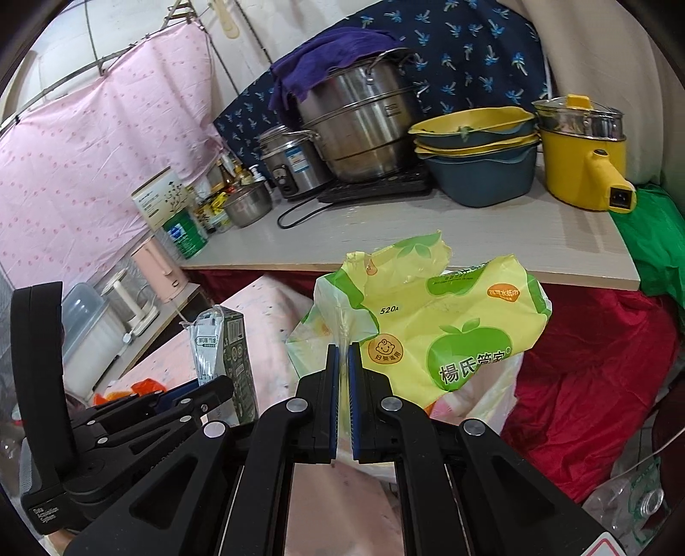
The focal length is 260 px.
Looking at this photo, would you say the spot at pixel (252,229) is nearer to the camera than the spot at pixel (325,410)?
Nope.

Looking at this photo, would you say the spot at pixel (556,223) is nearer to the camera than the spot at pixel (471,190)?
Yep.

Looking at this photo, would you say the spot at pixel (309,248) is nearer to the camera than the spot at pixel (231,362)?
Nope.

Depth of the spot at pixel (253,84) from the viewer in centimeters?
About 81.7 cm.

Now find how far the spot at pixel (471,190) is from the spot at pixel (252,229). Answer in centimeters.
~67.4 cm

